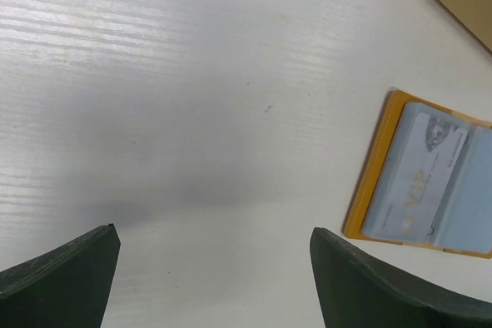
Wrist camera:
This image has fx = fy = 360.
Horizontally, is the gripper to the left or right of the card holder near (x=438, y=197) in the frame?
Left.
left or right: gripper position relative to the white credit card near (x=411, y=201) in the image?
Left.
